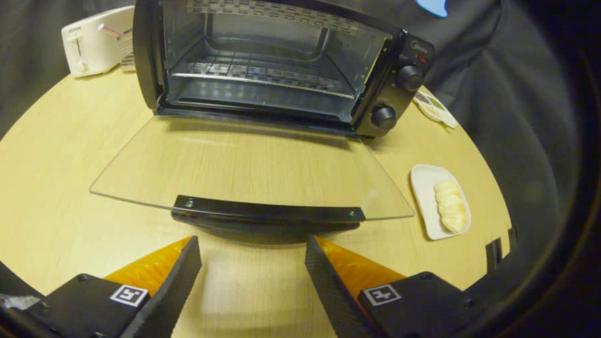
<question>Less than 600 mm from the camera: is that where the toaster oven at pixel (281, 62) is? (Y/N)</question>
<answer>Y.</answer>
<question>Less than 100 mm from the camera: is that where the spot at (371, 193) is? (Y/N)</question>
<answer>N.</answer>
<question>Less than 200 mm from the camera: is that where the spot at (348, 302) is? (Y/N)</question>
<answer>Y.</answer>
<question>Less than 500 mm from the camera: is that where the spot at (80, 93) is? (Y/N)</question>
<answer>Y.</answer>
<question>Less than 650 mm from the camera: is that where the spot at (334, 95) is? (Y/N)</question>
<answer>Y.</answer>
<question>Less than 90 mm from the camera: is that where the spot at (100, 117) is? (Y/N)</question>
<answer>N.</answer>
<question>What depth would a depth sensor at the camera report for the spot at (236, 135) (mm)?</question>
<answer>~265 mm.</answer>
<question>Looking at this photo, what's the depth of the spot at (141, 21) (mm)?</question>
<answer>~122 mm.</answer>
